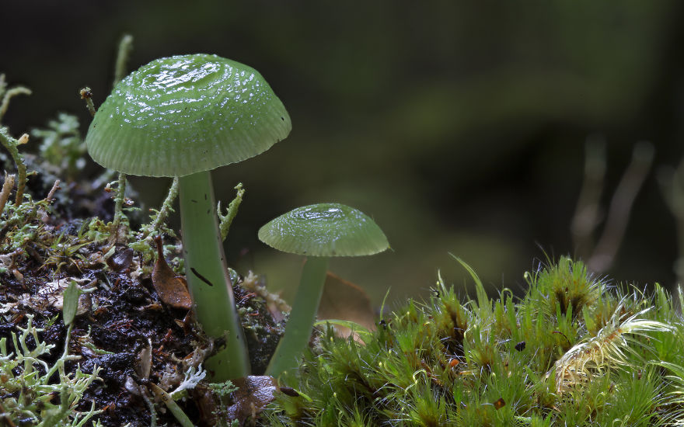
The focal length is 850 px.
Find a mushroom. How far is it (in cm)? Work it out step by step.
Location: (188, 149)
Endpoints: (176, 56), (228, 377)
Apparent span = √((228 - 176)² + (377 - 56)²) = 325 px
Actual span ≈ 3.4 cm
Depth = focal length · actual span / apparent span = 850 · 3.4 / 325 = 8.9 cm
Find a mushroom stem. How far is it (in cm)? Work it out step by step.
Location: (211, 276)
Endpoints: (189, 175), (231, 377)
Apparent span = √((231 - 189)² + (377 - 175)²) = 206 px
Actual span ≈ 2.3 cm
Depth = focal length · actual span / apparent span = 850 · 2.3 / 206 = 9.5 cm
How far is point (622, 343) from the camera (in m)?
0.081
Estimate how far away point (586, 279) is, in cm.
8.8
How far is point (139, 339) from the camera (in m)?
0.093
